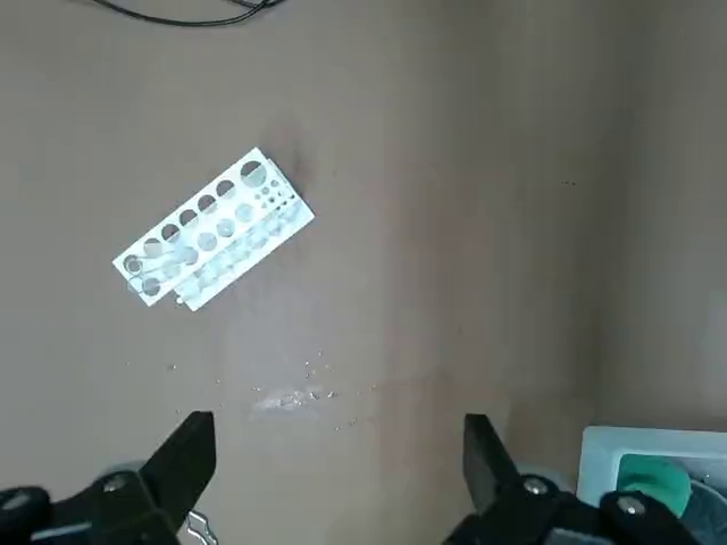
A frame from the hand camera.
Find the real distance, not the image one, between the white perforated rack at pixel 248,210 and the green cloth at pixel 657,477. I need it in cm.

67.2 cm

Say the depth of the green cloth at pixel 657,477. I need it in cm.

62.4 cm

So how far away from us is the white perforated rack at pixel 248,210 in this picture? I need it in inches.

20.4 in

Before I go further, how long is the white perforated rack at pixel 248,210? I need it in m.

0.225 m

